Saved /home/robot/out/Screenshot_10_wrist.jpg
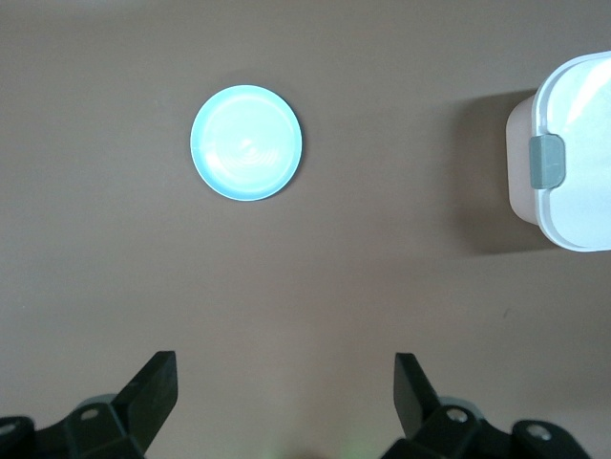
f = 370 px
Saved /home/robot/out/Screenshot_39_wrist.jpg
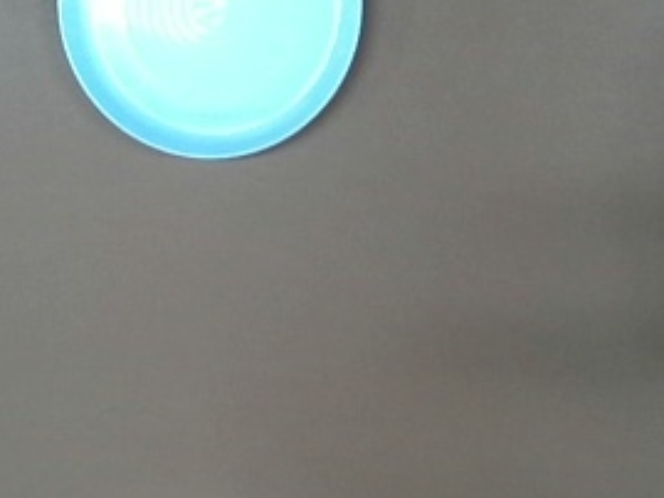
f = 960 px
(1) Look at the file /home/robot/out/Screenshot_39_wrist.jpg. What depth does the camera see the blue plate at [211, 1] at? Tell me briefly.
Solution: Depth: 23.0 inches.
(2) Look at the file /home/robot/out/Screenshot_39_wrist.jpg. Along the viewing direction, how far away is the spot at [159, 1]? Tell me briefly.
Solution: It's 23.0 inches away.
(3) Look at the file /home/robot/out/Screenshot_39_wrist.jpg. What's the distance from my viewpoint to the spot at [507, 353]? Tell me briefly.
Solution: Roughly 24.7 inches from the viewpoint.
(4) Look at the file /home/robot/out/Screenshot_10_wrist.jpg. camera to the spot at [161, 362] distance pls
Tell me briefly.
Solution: Looks like 5.4 inches.
